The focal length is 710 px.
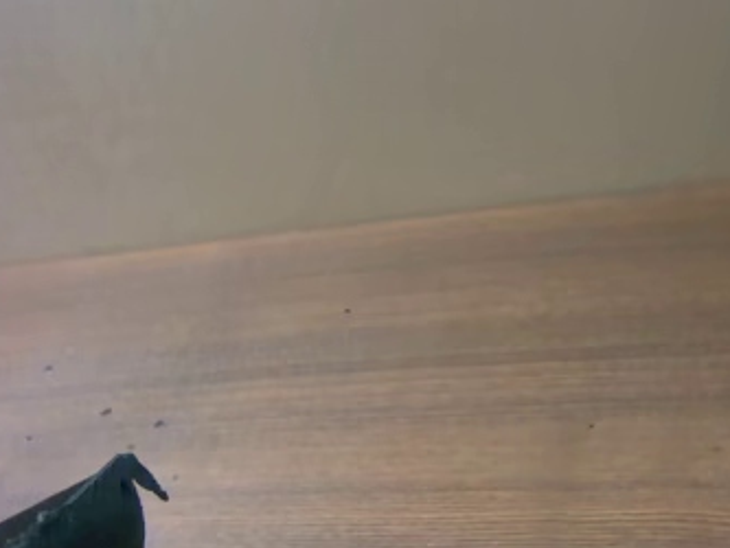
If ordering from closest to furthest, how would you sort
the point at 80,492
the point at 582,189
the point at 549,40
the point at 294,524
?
the point at 80,492
the point at 294,524
the point at 549,40
the point at 582,189

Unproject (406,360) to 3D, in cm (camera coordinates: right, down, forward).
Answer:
(2.8, 5.5, 45.5)

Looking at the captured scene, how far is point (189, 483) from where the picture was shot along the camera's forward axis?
0.413 metres

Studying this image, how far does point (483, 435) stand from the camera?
14.76 inches

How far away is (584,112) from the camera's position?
56.4cm

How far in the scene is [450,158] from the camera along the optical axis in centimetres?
61.9

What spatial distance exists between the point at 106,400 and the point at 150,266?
21.6 centimetres

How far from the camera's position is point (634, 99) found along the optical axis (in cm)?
54.6

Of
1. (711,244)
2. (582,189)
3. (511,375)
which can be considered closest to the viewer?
(511,375)

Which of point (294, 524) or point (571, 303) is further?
point (571, 303)

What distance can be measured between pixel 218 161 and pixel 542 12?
326mm

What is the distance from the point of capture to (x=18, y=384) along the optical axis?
1.869 feet

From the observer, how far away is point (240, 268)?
656mm

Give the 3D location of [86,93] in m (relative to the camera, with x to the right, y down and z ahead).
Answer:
(-0.246, -0.164, 0.688)

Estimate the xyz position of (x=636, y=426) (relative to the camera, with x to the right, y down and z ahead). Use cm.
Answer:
(13.8, 7.8, 34.7)

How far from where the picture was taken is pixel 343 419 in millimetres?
422

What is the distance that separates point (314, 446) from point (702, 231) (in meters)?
0.313

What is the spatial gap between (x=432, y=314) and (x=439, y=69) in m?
0.215

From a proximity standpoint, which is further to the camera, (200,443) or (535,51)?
(535,51)

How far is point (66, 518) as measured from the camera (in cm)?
8.6

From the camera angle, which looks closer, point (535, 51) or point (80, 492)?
point (80, 492)

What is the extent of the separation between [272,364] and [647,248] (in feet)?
0.905

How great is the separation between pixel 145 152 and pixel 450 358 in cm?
40.0
